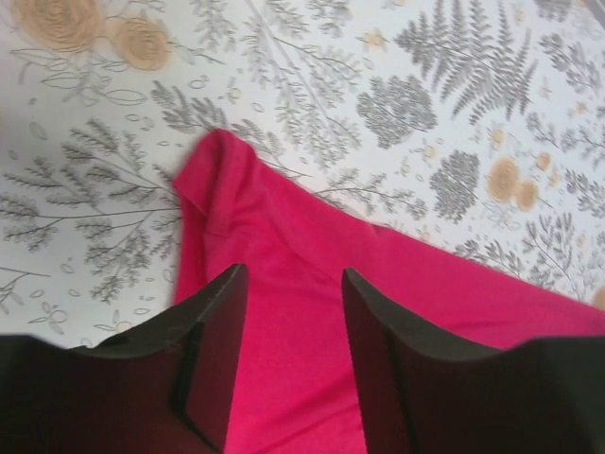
From the lens, the surface at <307, 280> is about 269 mm away.
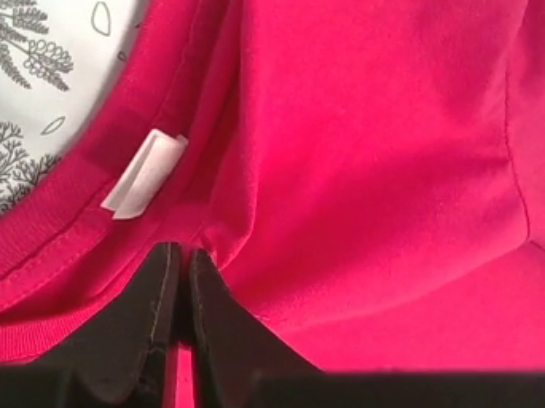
From the lens, the surface at <311, 337> is about 279 mm away.
